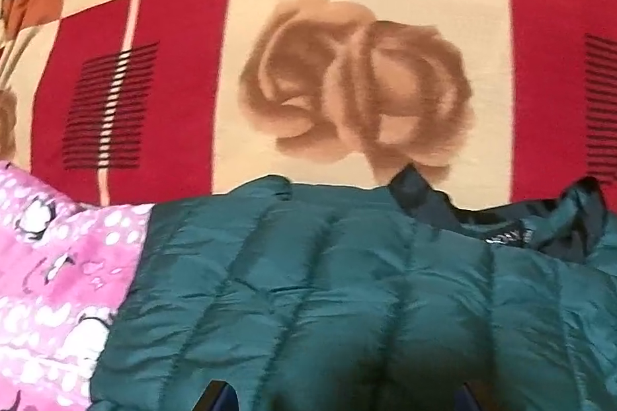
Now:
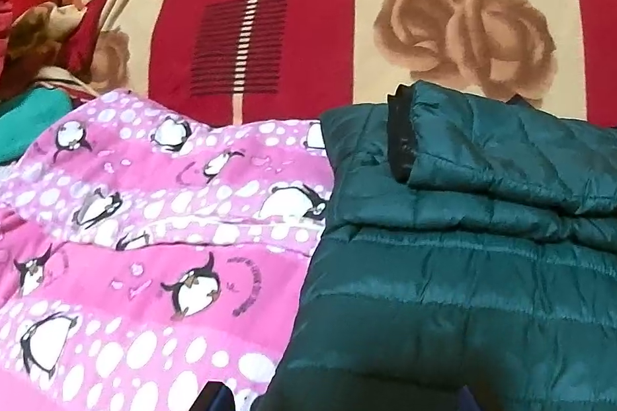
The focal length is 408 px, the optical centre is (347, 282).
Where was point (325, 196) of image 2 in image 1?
hidden
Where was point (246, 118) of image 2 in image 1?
[110, 197]
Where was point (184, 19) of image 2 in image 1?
[62, 79]
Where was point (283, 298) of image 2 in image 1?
out of view
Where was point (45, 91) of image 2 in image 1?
out of view
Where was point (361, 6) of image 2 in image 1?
[228, 56]
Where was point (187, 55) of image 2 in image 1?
[62, 122]
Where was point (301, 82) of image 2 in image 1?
[161, 156]
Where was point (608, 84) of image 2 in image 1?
[546, 139]
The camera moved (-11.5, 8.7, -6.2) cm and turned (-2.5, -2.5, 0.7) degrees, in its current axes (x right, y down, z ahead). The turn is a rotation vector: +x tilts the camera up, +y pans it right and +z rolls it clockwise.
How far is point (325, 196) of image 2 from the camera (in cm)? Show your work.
Same point in image 1: hidden, so can't triangulate
Depth by eye ~ 30.2 cm
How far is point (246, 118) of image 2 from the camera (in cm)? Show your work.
Same point in image 1: (110, 197)
Lens distortion: too large to triangulate
Depth by eye ~ 43.6 cm
